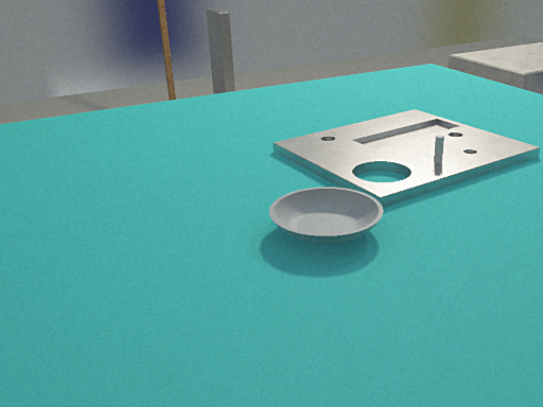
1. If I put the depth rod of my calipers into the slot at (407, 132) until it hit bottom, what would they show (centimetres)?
0.6 cm.
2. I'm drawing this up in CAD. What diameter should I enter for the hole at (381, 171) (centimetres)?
4.9 cm.
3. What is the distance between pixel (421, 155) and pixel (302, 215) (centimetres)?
15.1 cm.
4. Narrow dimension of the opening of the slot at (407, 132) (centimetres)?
3.3 cm.
